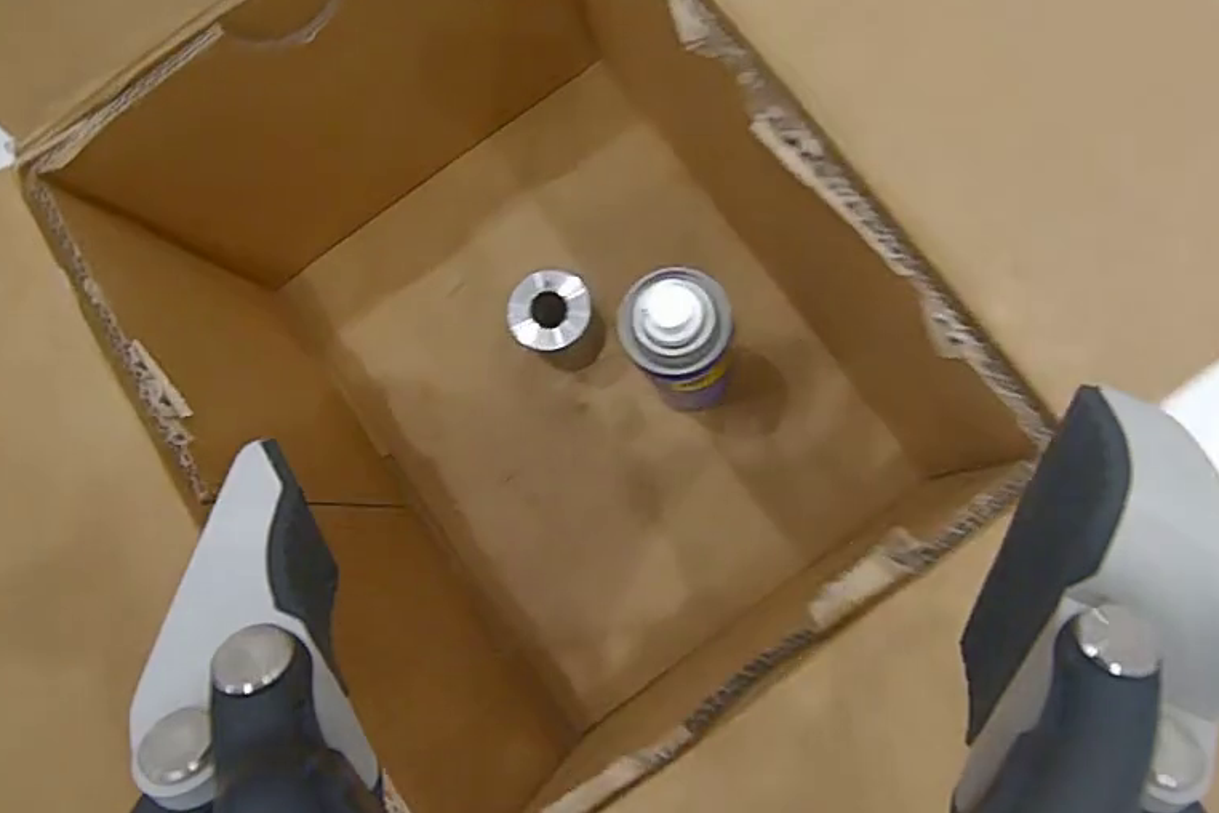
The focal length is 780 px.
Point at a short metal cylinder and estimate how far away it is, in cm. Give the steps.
Location: (551, 314)
Opposite edges: (512, 336), (594, 305)
Apparent size = sqrt((594 - 512)^2 + (336 - 305)^2) = 88 px
True size ≈ 4.0 cm
Depth = focal length * true size / apparent size = 780 * 4.0 / 88 = 35.5 cm
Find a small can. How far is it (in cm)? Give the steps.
Location: (671, 314)
Opposite edges: (619, 338), (731, 338)
Apparent size = 731 - 619 = 112 px
True size ≈ 4.4 cm
Depth = focal length * true size / apparent size = 780 * 4.4 / 112 = 30.6 cm
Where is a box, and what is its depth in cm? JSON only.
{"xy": [330, 32], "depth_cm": 30.6}
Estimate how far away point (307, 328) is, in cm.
40.7
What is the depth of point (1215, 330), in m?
0.22
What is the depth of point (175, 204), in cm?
32.6
